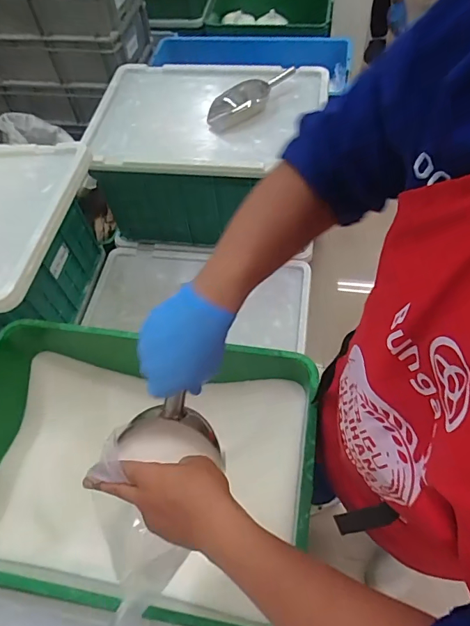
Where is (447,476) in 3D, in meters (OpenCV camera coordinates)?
(0.128, 0.099, 0.248)

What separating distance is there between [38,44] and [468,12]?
146.0 cm

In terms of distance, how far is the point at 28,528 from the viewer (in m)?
0.830

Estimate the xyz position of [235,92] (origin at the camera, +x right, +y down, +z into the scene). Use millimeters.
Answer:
(2, -605, 1156)

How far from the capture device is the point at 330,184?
37.9cm

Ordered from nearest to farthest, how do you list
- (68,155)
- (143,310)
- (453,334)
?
(453,334) → (68,155) → (143,310)

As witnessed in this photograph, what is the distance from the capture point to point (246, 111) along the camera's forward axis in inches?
43.96

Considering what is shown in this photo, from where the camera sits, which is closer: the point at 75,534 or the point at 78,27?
the point at 75,534

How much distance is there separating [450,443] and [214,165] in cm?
91.1

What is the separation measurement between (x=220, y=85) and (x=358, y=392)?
1.095 m

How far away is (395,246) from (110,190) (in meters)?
1.233

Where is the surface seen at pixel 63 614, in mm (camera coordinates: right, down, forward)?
(-271, 476, 648)

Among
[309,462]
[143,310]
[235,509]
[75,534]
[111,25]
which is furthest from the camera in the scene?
[111,25]

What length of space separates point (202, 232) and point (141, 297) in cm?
26.7

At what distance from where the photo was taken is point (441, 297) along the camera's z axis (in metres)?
0.261

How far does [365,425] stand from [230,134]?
936 millimetres

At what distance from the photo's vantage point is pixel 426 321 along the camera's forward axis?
0.894ft

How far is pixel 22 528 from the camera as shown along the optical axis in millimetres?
826

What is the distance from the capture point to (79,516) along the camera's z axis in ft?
2.827

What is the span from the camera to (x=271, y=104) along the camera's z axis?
1.163 m

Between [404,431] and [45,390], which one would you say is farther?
[45,390]

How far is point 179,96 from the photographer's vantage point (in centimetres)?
123.2

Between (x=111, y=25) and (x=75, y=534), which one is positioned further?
(x=111, y=25)
